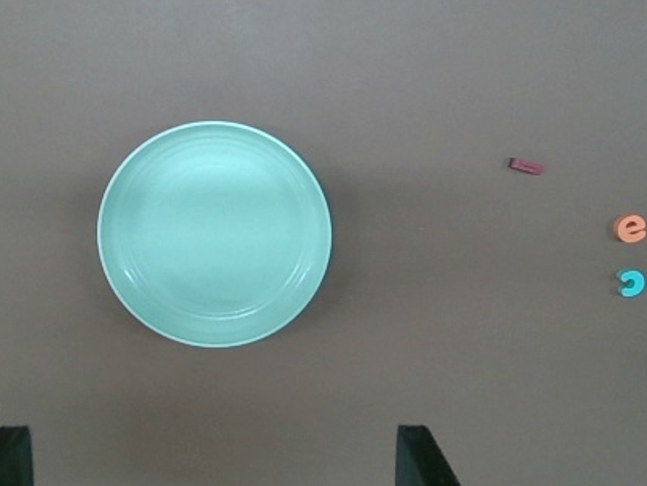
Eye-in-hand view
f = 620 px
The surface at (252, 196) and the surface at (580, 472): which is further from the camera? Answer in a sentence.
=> Measured from the camera, the farther of the surface at (252, 196) and the surface at (580, 472) is the surface at (580, 472).
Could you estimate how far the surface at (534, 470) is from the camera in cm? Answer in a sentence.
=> In this image, the depth of the surface at (534, 470) is roughly 64.0 centimetres.
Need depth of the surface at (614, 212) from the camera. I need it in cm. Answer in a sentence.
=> From the viewpoint of this photo, the surface at (614, 212) is 57.8 centimetres away.
